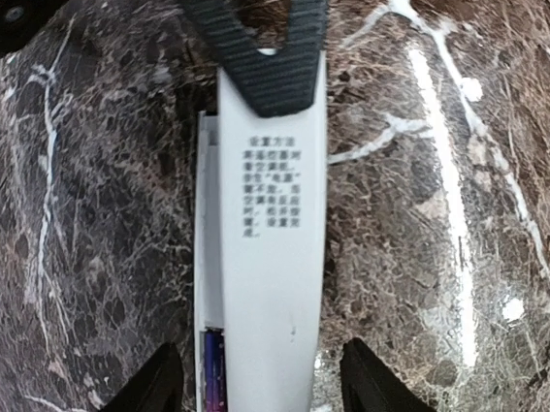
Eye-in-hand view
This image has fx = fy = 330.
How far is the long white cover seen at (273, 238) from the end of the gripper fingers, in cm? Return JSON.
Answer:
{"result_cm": 3.9}
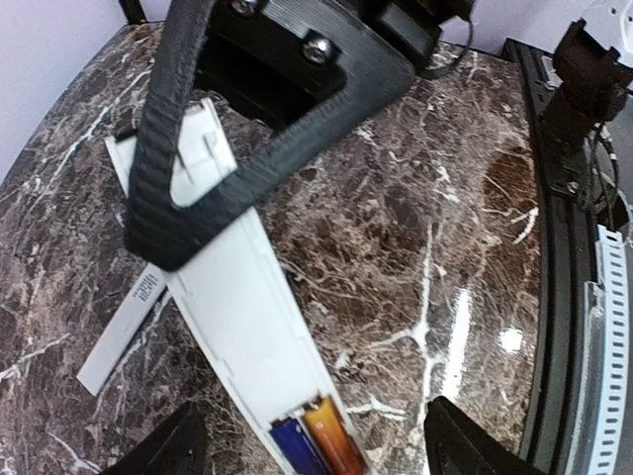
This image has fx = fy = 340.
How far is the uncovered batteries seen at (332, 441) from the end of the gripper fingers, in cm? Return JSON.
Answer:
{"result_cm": 1.7}
